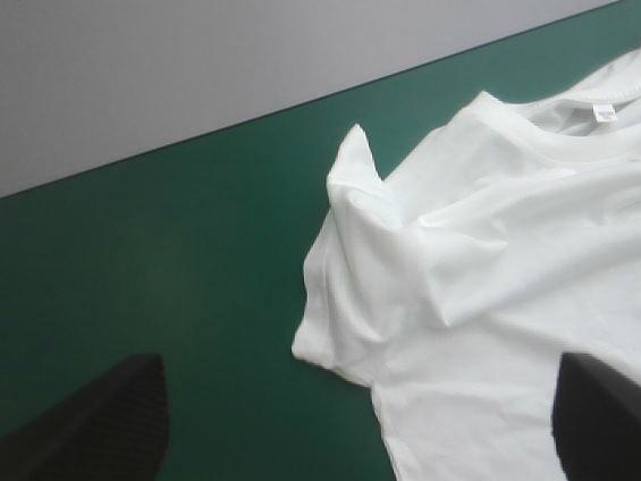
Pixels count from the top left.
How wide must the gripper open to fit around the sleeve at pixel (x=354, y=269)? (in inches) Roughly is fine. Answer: Somewhere near 3 inches.
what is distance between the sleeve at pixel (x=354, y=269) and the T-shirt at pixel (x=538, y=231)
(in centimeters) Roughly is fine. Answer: approx 13 centimeters
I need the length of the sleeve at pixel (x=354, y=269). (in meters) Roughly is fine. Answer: Around 0.16 meters long.
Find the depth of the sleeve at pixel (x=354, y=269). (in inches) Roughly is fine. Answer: Somewhere near 16 inches.
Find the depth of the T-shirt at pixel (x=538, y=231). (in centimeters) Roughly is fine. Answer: I'd estimate 39 centimeters.
